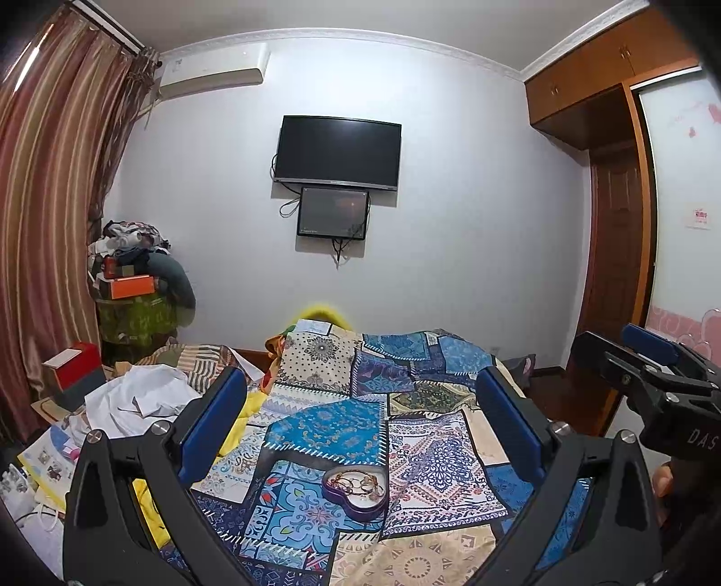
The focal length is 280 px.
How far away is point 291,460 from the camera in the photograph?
0.393m

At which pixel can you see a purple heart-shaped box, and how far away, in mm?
[355, 490], 330 mm

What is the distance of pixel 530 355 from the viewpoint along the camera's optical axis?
1656mm

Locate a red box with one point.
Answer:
(74, 366)

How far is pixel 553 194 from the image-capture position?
169.0 cm

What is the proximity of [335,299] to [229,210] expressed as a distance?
886 mm

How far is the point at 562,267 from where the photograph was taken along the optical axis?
180.1 centimetres

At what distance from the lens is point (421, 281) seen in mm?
1725

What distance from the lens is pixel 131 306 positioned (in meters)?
1.122

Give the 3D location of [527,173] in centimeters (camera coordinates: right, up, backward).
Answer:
(122.9, 86.9, -165.0)

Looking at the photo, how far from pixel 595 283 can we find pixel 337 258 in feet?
6.581

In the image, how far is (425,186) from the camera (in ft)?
5.316

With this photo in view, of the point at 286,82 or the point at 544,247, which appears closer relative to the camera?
the point at 286,82

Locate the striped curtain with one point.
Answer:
(53, 202)

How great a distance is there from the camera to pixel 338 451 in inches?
17.26

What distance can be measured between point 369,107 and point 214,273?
146.2 centimetres

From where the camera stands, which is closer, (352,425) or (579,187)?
(352,425)

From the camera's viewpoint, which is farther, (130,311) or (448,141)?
(448,141)

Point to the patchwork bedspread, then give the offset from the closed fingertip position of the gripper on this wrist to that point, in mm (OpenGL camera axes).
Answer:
(427, 450), offset (119, -252, -297)

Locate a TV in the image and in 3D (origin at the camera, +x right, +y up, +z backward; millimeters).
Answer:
[338, 153], at (-133, 802, -1483)

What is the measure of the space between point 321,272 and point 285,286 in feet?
0.790

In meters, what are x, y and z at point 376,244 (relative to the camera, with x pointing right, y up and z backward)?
(0.089, 0.280, -1.662)

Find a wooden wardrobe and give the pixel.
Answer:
[621, 202]
